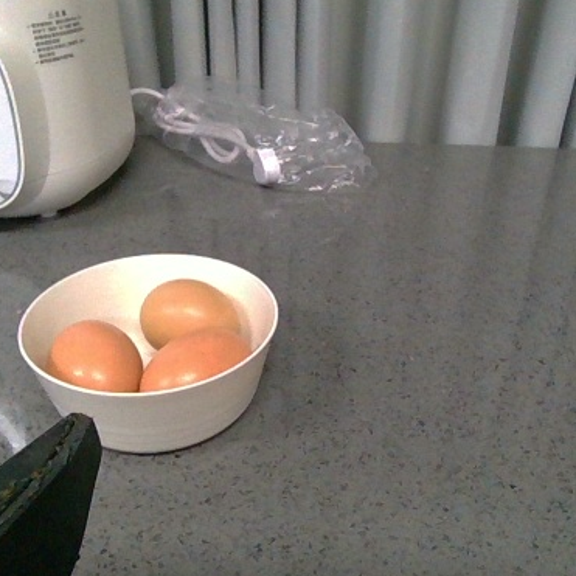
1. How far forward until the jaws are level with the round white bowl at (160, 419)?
4.6 in along the approach axis.
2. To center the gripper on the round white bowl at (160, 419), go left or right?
Confirmed: left.
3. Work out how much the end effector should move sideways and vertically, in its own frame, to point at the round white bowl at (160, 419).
It's 2.4 in left and 4.0 in down in the gripper's frame.
